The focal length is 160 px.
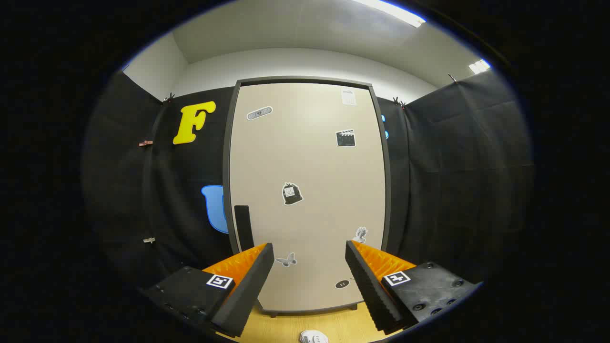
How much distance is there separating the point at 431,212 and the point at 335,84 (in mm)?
940

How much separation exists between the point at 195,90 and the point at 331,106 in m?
1.032

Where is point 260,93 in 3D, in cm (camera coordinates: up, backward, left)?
(23.6, -31.4, 11.7)

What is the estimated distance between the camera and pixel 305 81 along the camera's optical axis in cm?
32.7

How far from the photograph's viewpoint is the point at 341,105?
327 mm

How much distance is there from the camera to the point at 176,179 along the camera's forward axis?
649mm

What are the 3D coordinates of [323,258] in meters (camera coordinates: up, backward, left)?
(-0.212, -0.311, -0.033)

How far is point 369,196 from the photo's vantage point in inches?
12.65

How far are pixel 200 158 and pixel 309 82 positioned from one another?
699mm

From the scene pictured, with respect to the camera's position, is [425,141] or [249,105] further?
[425,141]

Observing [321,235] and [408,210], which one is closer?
[321,235]

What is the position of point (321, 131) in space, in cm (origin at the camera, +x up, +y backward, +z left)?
(11.4, -31.9, -2.6)

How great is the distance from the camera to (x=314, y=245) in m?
0.309

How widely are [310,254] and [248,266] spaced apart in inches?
9.81

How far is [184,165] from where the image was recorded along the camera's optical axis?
0.662m

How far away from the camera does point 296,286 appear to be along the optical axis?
306 mm

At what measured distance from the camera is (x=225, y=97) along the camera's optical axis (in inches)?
27.53

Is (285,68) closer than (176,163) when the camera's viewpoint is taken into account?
No

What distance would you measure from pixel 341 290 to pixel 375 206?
0.299 metres

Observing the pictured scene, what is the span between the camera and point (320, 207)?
12.27 inches

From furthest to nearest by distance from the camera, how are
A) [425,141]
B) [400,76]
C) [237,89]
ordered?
[400,76], [425,141], [237,89]

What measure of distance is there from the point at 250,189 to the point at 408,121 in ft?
3.699

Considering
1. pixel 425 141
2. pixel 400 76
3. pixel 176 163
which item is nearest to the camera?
pixel 176 163
